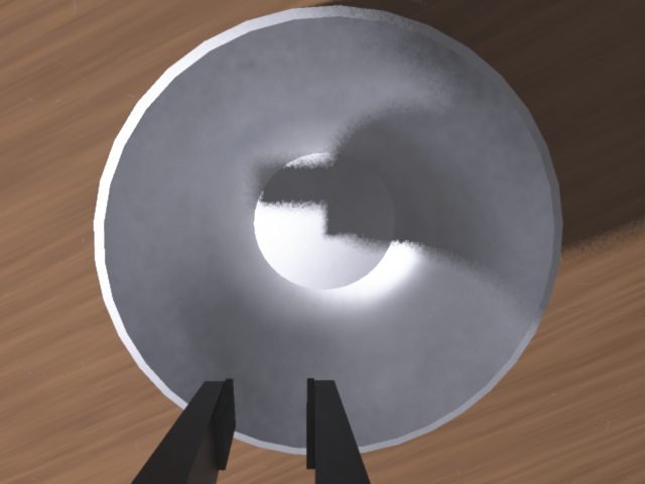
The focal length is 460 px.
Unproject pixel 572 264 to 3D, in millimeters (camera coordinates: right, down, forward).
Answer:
(126, 11, 232)

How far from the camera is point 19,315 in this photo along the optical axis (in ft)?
0.741

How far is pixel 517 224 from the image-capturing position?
0.589 ft

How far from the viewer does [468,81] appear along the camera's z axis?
15.6cm

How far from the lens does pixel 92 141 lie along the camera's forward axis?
205 mm

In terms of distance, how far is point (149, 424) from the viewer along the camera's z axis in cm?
24.6

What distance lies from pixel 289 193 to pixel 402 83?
0.228 ft

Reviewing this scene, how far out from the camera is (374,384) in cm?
20.6

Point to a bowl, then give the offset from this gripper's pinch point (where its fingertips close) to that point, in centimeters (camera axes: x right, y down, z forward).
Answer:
[330,225], offset (1.6, -4.6, 10.7)

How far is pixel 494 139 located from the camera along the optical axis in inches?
6.72

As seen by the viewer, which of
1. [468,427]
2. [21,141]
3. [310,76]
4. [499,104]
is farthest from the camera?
[468,427]

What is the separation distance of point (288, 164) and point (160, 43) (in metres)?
0.074

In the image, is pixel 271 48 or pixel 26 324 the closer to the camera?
pixel 271 48

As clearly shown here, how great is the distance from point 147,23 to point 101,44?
0.022m

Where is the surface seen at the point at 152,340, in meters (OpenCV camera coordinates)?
(-0.065, 0.038, 0.177)

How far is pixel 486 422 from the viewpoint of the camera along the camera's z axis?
0.256 meters

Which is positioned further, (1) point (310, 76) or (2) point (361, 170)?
(2) point (361, 170)

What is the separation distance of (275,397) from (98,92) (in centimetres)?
15.3
